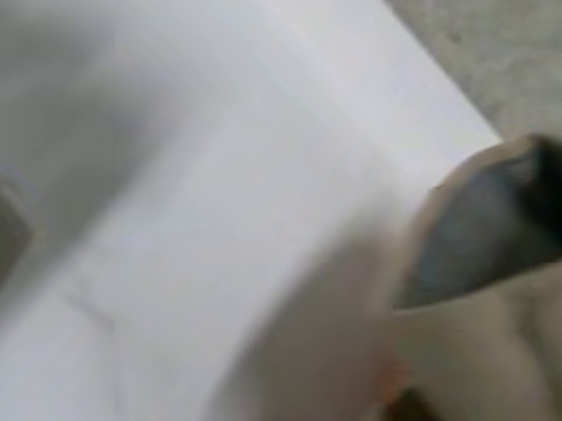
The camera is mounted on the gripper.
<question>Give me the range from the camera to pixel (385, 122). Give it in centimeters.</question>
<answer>Close to 42.5 cm.</answer>
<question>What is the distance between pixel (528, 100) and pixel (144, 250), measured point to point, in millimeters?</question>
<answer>Around 389 mm, point to point.</answer>
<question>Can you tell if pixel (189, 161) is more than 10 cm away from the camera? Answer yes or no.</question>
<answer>Yes</answer>
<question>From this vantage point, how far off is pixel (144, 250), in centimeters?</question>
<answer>Estimated at 23.2 cm.</answer>
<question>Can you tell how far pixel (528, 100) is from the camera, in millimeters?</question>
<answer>563 mm or so.</answer>
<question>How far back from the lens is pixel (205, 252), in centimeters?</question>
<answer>Looks like 25.4 cm.</answer>
